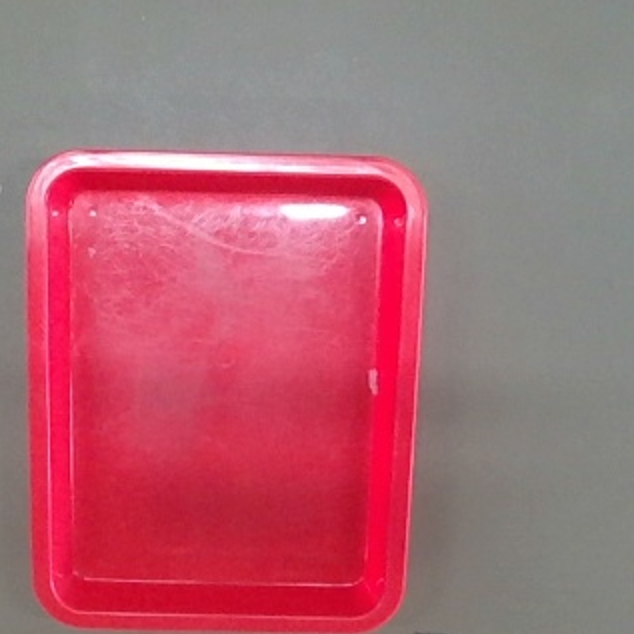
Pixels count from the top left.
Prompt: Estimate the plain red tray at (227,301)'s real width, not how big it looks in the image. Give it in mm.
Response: about 268 millimetres

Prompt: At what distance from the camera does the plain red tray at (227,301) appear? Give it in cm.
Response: about 55 centimetres

